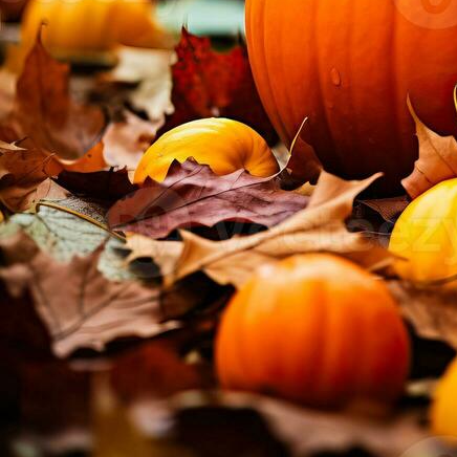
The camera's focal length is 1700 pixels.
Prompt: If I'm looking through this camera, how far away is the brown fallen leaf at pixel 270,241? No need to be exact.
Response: 76 cm

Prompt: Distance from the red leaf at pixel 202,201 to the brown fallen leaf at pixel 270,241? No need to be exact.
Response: 5 cm

